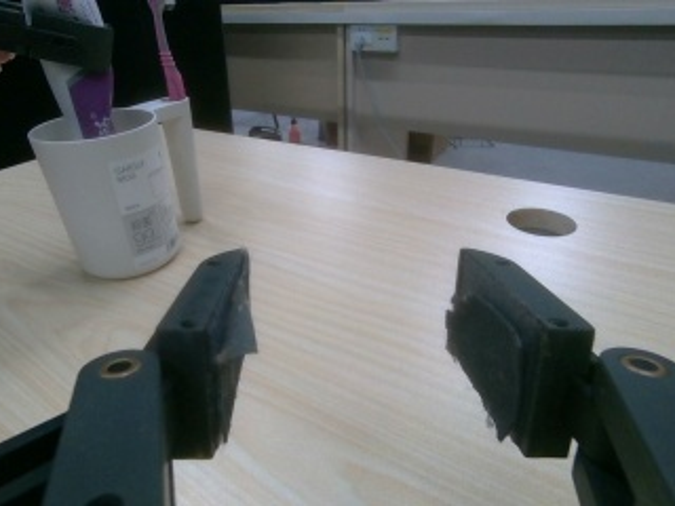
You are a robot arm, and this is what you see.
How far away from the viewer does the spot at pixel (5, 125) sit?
approximately 852 mm

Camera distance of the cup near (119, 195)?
approximately 270 mm

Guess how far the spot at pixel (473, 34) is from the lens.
approximately 1450 mm

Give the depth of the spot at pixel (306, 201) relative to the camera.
approximately 408 mm

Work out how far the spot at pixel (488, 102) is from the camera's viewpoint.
approximately 1533 mm

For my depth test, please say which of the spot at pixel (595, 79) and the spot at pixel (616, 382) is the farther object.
the spot at pixel (595, 79)

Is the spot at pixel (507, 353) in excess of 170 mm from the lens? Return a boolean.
false

